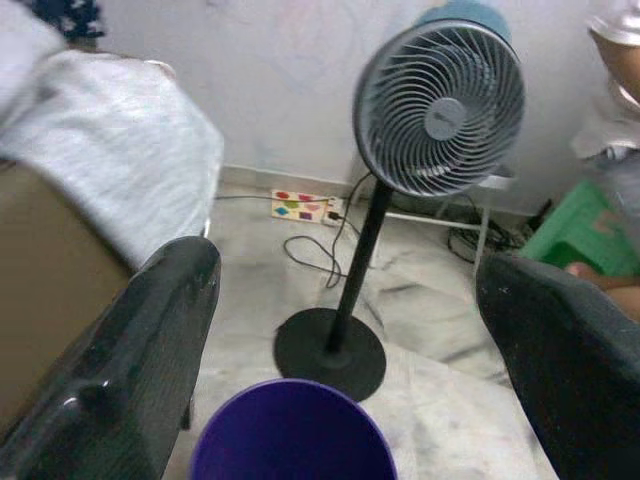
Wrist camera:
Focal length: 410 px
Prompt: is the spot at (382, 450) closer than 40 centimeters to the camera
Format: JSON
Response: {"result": false}

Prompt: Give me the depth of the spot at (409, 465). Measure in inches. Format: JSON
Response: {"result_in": 34.5}

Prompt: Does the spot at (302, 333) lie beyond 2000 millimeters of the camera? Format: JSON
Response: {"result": false}

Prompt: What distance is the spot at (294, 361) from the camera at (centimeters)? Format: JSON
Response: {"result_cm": 99.0}

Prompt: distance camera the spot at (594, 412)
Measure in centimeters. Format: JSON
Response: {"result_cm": 6.3}

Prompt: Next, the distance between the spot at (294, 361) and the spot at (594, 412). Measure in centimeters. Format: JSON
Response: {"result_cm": 97.1}

